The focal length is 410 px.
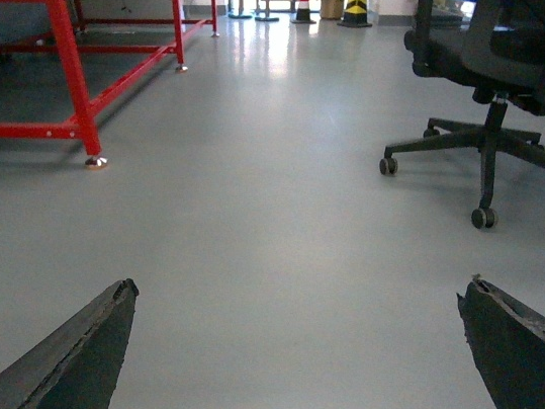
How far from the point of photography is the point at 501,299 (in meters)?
0.088

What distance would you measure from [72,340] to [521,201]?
4.765 ft

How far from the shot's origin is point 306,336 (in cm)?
81.5

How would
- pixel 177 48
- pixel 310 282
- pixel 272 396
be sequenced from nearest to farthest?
pixel 272 396 < pixel 310 282 < pixel 177 48

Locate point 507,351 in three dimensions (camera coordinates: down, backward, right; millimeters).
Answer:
(30, -84, 48)

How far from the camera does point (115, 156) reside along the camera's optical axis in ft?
4.877

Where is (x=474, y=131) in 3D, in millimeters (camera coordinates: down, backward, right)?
(-240, -1336, 660)

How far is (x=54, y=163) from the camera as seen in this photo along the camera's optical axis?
4.679ft

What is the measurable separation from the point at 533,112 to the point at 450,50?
0.280m

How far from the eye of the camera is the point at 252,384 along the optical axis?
0.723 metres

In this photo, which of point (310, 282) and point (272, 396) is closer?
point (272, 396)

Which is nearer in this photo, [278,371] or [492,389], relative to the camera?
[492,389]

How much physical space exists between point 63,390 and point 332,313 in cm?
83.7

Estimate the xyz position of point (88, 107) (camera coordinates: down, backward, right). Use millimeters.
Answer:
(-320, -1310, -610)

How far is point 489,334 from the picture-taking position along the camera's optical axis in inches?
3.50

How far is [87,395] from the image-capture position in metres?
0.080

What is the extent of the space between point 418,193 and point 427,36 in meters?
0.476

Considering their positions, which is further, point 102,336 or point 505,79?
point 505,79

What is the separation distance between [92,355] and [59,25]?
1336 millimetres

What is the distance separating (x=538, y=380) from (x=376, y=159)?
1.492m

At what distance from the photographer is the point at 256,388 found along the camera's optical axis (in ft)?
2.354

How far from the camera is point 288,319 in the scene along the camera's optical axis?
2.795 feet

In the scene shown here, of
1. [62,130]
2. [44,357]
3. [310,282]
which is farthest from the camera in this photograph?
[62,130]
